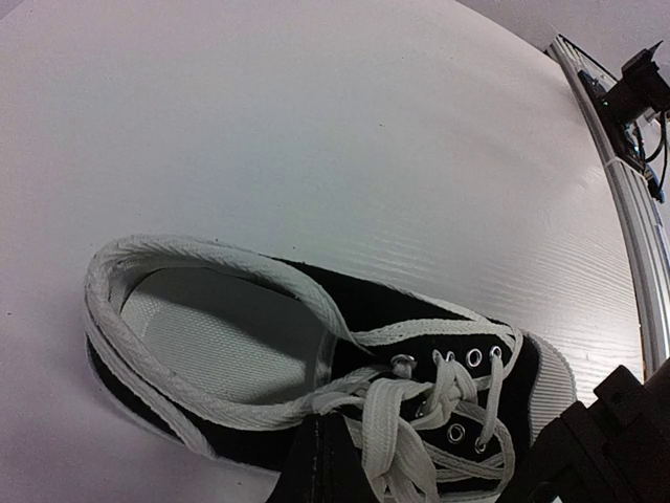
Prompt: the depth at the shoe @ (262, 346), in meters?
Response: 0.133

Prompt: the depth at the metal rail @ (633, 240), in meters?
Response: 0.311

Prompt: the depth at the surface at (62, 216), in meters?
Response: 0.160

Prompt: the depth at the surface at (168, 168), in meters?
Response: 0.190

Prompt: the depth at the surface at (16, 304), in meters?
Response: 0.134

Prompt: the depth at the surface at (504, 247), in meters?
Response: 0.237

